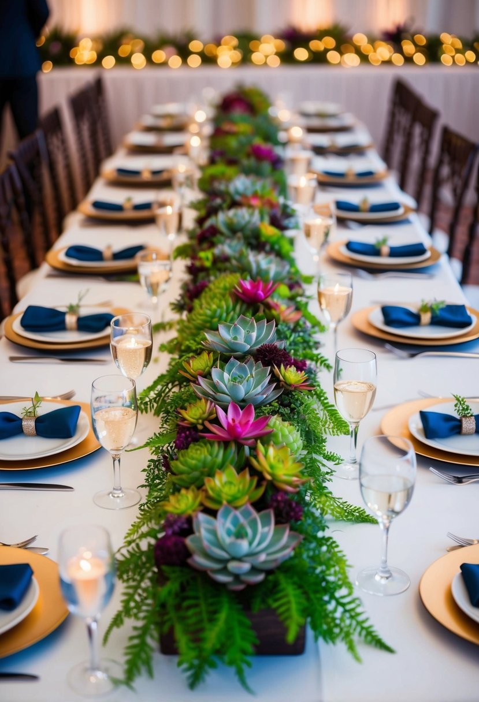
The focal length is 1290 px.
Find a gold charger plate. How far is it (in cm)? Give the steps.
Location: (379, 266)
Edge pixels: (329, 255), (437, 262)
Size in pixels = sqrt((437 - 329)^2 + (262 - 255)^2) = 108 px
Physical size: about 29.9 cm
Depth = focal length * physical size / size in pixels = 1290 * 29.9 / 108 = 357.1 cm
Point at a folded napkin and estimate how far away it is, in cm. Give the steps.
Location: (58, 320)
Edge pixels: (21, 318), (110, 322)
Size in pixels = sqrt((110 - 21)^2 + (322 - 318)^2) = 89 px
Physical size: about 20.5 cm
Depth = focal length * physical size / size in pixels = 1290 * 20.5 / 89 = 297.1 cm
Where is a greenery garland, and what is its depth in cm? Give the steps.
Location: (241, 437)
Edge pixels: (241, 682), (249, 92)
Size in pixels = sqrt((249 - 241)^2 + (682 - 92)^2) = 590 px
Physical size: about 98.1 cm
Depth = focal length * physical size / size in pixels = 1290 * 98.1 / 590 = 214.5 cm
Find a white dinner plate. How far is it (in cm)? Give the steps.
Location: (418, 330)
Edge pixels: (368, 320), (470, 330)
Size in pixels = sqrt((470 - 368)^2 + (330 - 320)^2) = 102 px
Physical size: about 23.6 cm
Depth = focal length * physical size / size in pixels = 1290 * 23.6 / 102 = 298.5 cm
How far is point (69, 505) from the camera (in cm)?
231.6
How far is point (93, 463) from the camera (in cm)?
244.8
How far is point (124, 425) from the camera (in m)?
2.205
